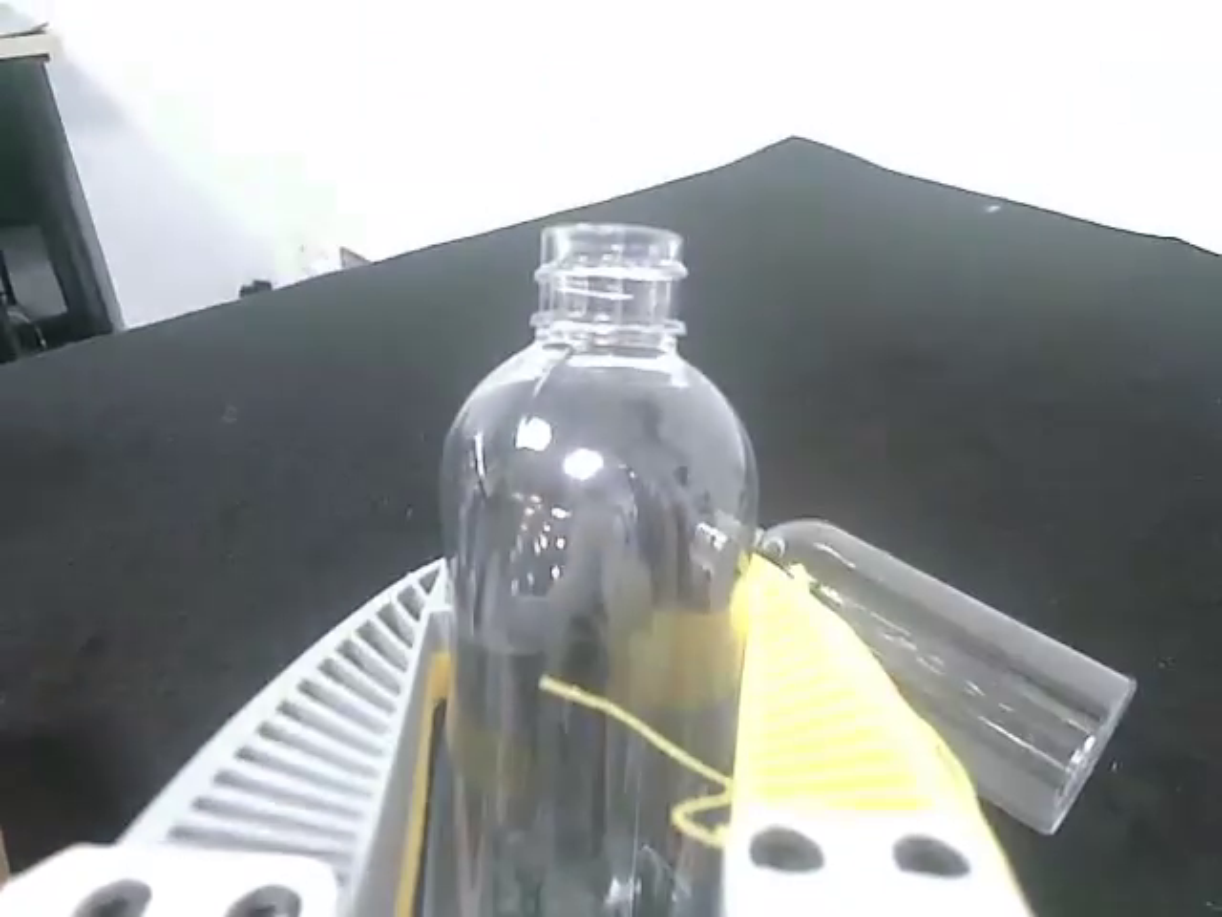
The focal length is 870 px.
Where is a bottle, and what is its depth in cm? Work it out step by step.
Pixel: (600, 463)
Edges: (449, 571), (739, 571)
Size in pixels = 739 - 449 = 290 px
True size ≈ 3.7 cm
Distance = focal length * true size / size in pixels = 870 * 3.7 / 290 = 11.1 cm
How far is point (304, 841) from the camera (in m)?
0.081
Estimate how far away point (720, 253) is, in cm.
59.3
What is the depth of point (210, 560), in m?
0.307
